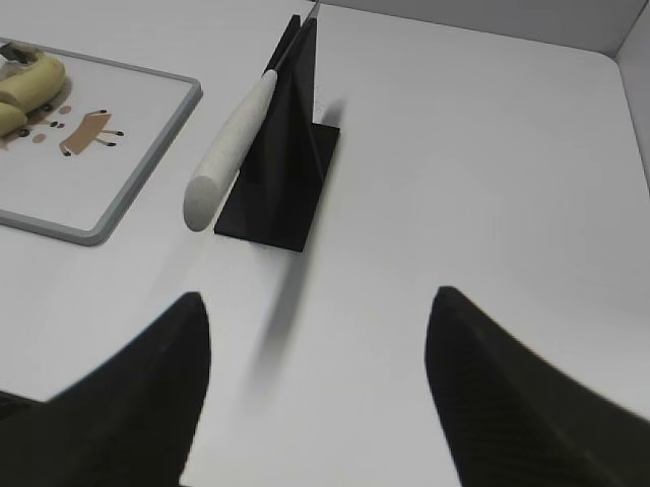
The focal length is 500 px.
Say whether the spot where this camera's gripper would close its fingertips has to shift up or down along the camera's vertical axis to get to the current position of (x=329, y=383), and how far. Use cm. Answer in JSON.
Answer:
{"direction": "down", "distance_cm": 8.7}

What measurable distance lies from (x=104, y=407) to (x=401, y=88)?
53.7 cm

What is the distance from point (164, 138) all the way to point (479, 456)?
0.452 meters

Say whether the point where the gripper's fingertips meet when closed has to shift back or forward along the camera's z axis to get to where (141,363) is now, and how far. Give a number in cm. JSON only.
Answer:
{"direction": "back", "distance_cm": 3.6}

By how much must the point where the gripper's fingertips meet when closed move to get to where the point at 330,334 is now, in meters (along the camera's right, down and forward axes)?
(0.004, 0.058, 0.255)

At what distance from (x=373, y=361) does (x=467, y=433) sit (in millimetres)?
277

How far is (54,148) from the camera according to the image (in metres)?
0.466

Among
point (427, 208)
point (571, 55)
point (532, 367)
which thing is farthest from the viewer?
point (571, 55)

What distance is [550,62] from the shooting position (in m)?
0.614

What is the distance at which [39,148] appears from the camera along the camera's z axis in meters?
0.464

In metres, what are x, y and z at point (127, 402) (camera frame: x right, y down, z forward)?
(-0.030, 0.026, 0.074)

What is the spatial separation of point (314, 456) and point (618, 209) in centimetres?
35.8

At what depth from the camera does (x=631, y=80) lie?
58.7 cm

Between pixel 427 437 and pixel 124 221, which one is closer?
pixel 427 437

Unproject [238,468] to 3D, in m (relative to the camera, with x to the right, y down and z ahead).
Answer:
(-0.056, 0.154, 0.317)

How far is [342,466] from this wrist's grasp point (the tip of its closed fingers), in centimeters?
23.9

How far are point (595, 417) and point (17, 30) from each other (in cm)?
69.1

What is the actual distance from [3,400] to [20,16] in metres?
0.471

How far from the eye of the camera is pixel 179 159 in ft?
1.562

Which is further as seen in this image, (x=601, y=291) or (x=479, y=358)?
(x=601, y=291)

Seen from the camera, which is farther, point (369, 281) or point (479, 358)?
point (369, 281)

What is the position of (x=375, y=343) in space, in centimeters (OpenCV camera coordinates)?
(3.6, 8.9, 37.4)

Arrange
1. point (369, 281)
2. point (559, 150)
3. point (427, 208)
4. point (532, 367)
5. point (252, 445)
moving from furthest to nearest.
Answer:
1. point (559, 150)
2. point (427, 208)
3. point (369, 281)
4. point (252, 445)
5. point (532, 367)

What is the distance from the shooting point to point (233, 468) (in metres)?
0.317

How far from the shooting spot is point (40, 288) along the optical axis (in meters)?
0.384

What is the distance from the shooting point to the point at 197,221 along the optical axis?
0.854 feet

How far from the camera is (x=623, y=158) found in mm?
517
